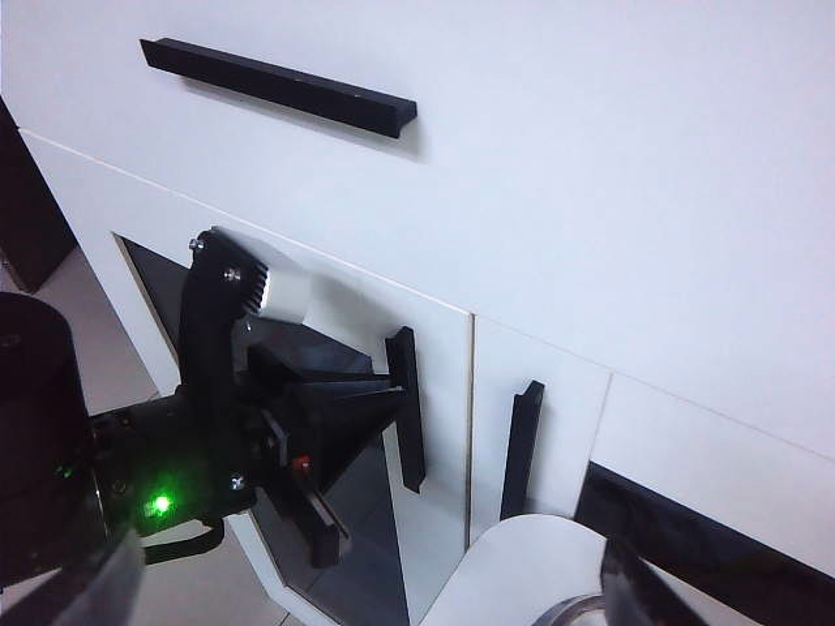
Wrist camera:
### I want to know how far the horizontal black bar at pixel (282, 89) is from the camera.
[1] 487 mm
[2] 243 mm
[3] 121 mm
[2] 243 mm

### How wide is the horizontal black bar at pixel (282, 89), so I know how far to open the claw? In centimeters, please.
1.5 cm

